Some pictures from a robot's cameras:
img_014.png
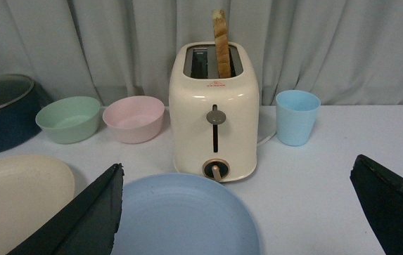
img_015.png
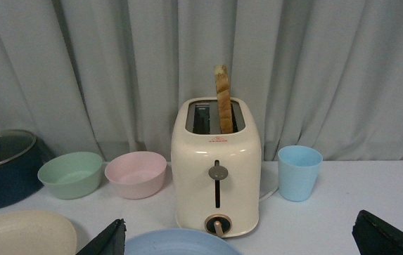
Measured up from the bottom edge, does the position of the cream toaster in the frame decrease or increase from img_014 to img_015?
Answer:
decrease
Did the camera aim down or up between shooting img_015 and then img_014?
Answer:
down
